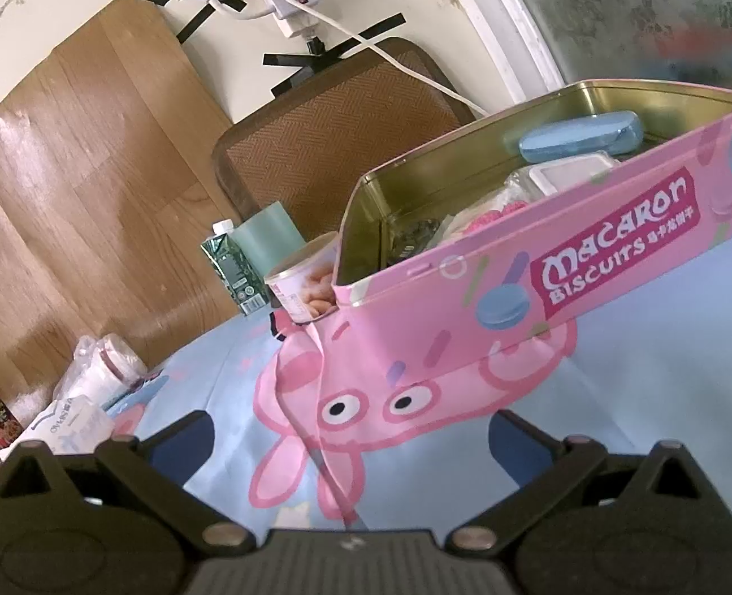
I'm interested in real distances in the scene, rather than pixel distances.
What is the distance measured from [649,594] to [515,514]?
28mm

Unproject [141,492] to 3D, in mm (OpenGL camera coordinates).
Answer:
(-41, -35, -63)

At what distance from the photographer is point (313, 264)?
37.0cm

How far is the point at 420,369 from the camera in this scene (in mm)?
227

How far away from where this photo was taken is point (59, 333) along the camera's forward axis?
0.607 meters

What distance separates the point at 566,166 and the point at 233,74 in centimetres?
48.9

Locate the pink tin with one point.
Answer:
[557,266]

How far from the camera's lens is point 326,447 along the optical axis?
218mm

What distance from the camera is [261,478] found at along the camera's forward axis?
22.6 centimetres

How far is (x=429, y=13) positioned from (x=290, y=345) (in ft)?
1.798

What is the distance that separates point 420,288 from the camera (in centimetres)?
20.3

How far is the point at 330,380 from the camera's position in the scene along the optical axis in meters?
0.273

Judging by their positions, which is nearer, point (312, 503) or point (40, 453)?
point (40, 453)

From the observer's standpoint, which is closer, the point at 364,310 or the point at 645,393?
the point at 645,393

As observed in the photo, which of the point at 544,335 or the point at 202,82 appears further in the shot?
the point at 202,82

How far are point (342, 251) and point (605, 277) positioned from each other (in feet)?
0.528

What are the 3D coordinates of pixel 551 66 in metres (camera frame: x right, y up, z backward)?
(0.276, 0.343, -0.514)

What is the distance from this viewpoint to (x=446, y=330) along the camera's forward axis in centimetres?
21.3
